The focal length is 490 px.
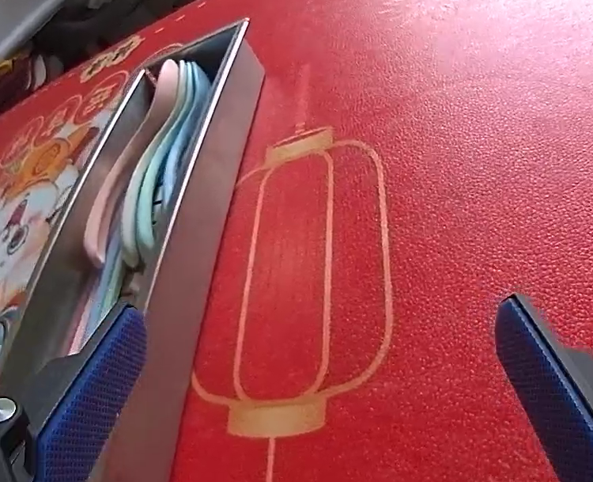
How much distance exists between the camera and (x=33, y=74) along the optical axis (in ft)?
2.85

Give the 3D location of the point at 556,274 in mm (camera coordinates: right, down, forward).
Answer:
(87, 13, 149)

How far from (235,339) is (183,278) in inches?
1.31

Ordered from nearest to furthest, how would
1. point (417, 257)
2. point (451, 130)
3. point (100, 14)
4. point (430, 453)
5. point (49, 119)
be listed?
point (430, 453)
point (417, 257)
point (451, 130)
point (49, 119)
point (100, 14)

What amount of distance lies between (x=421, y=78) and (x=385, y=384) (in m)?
0.16

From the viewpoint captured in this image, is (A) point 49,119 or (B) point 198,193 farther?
(A) point 49,119

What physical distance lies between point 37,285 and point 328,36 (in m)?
0.24

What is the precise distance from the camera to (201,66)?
313 mm

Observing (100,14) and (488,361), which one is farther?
(100,14)

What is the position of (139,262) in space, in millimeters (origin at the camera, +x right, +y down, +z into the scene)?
(-84, 13, 253)

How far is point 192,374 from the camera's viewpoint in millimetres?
197

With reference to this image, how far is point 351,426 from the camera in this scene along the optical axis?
154mm

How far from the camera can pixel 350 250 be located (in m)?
0.20

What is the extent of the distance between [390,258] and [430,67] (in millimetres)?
119

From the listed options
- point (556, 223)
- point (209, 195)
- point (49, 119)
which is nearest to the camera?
point (556, 223)

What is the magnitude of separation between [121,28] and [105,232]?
1.02 meters

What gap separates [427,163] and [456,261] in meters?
0.05

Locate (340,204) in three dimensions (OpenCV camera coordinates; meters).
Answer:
(0.019, -0.016, 0.215)

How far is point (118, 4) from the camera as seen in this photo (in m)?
0.96

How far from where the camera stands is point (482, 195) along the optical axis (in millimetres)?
182

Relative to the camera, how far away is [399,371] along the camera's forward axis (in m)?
0.16

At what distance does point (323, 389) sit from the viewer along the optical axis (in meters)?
0.17

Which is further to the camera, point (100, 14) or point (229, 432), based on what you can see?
point (100, 14)
